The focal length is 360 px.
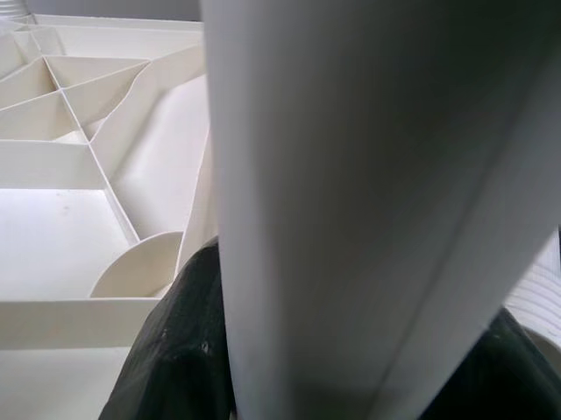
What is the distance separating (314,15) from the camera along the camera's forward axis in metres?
0.042

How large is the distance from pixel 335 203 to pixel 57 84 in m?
0.320

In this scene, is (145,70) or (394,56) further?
(145,70)

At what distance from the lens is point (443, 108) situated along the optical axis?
0.142ft

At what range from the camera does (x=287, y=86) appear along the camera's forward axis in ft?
0.154

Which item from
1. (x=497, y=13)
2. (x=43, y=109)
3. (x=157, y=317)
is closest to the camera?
(x=497, y=13)

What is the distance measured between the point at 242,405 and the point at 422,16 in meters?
0.065

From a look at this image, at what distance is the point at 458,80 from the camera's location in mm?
42

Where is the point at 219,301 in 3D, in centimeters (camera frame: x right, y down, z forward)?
(-1.1, 1.7, 6.1)

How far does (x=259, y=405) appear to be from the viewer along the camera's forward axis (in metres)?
0.060

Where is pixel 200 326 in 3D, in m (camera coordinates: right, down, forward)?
(-0.013, 0.020, 0.057)

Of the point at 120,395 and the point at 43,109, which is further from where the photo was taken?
the point at 43,109

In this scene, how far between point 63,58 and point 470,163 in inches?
14.95

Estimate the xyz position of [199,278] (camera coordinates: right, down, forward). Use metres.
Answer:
(-0.015, 0.013, 0.065)

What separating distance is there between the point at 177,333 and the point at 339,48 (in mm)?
48

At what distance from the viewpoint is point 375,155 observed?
4.7cm

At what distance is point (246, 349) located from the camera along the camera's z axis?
58 mm

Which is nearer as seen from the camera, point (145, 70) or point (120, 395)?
point (120, 395)

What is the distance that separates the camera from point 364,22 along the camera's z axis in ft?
0.135

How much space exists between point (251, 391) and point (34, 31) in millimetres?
435

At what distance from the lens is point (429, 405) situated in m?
0.061

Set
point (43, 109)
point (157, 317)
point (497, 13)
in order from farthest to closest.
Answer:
1. point (43, 109)
2. point (157, 317)
3. point (497, 13)
